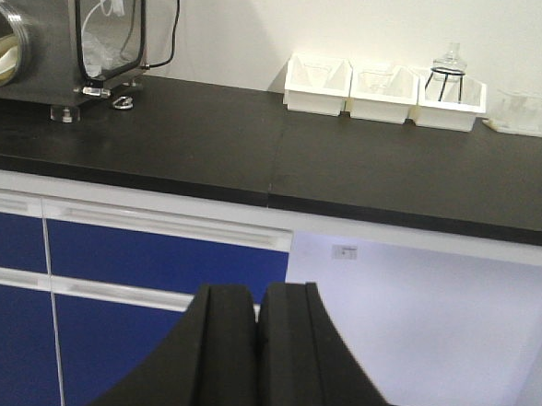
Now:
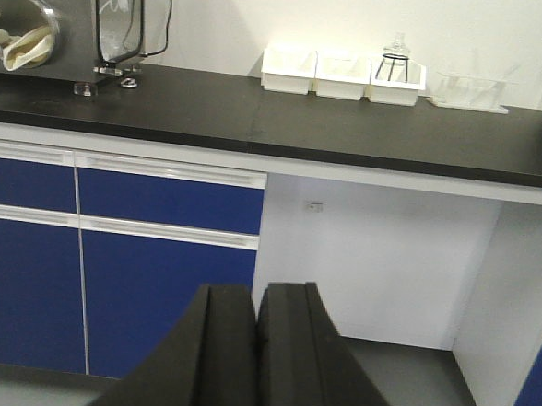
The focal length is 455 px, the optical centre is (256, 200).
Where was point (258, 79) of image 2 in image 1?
[280, 95]
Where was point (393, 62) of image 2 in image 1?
[445, 78]
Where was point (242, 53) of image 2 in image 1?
[262, 63]
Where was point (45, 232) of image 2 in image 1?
[10, 295]
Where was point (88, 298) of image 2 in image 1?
[64, 374]
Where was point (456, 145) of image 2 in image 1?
out of view
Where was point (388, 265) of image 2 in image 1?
[434, 323]
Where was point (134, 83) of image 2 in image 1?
[129, 103]
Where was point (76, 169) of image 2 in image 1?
[44, 221]
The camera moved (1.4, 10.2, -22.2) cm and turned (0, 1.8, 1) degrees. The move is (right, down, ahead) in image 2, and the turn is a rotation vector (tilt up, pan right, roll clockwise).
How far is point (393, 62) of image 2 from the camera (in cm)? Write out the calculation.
Match in image 1: (445, 78)
Lens distortion: small
With the camera's turn undone = (445, 78) rotated by (0, -1.8, -1) degrees = (426, 76)
Parallax in x = 426 − 393 = 33 px
Pixels from centre = 426 − 256 = 170 px
Depth = (focal length × move right − pixels from centre × move ahead) ÷ parallax = (455 × 1.4 − 170 × (-22.2)) ÷ 33 = (637 − (-3774)) ÷ 33 = 4411 ÷ 33 = 133.7 cm
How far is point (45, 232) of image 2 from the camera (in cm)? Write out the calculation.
Match in image 1: (10, 295)
Lens distortion: small
With the camera's turn undone = (10, 295) rotated by (0, -1.8, -1) degrees = (-7, 301)
Parallax in y = 301 − 232 = 69 px
Pixels from centre = 301 − 200 = 101 px
Depth = (focal length × move down − pixels from centre × move ahead) ÷ parallax = (455 × 10.2 − 101 × (-22.2)) ÷ 69 = (4641 − (-2242.2)) ÷ 69 = 6883.2 ÷ 69 = 99.8 cm
